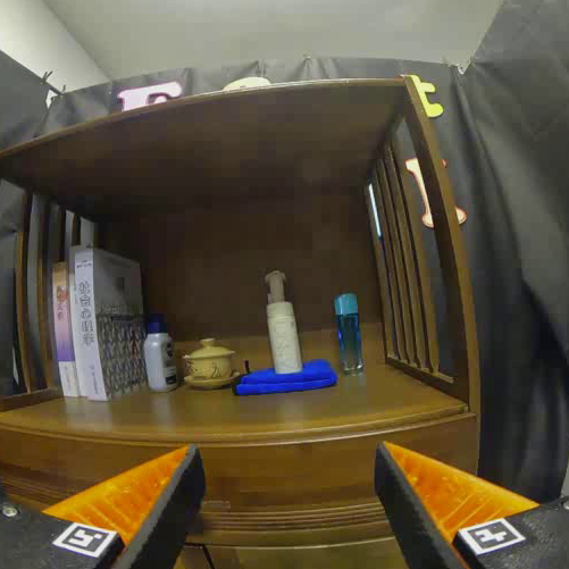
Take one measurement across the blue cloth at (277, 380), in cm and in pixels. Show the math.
Real size ~ 13.7 cm
Opposite edges: (236, 387), (333, 371)
Size in pixels = sqrt((333 - 236)**2 + (387 - 371)**2) = 98 px
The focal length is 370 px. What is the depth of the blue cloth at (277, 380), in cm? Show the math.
Depth = focal length * real size / size in pixels = 370 * 13.7 / 98 = 51.7 cm
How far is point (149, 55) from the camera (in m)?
1.92
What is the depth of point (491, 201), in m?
1.17
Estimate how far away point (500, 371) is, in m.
1.12
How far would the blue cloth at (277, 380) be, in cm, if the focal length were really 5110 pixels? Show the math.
Depth = focal length * real size / size in pixels = 5110 * 13.7 / 98 = 714.4 cm
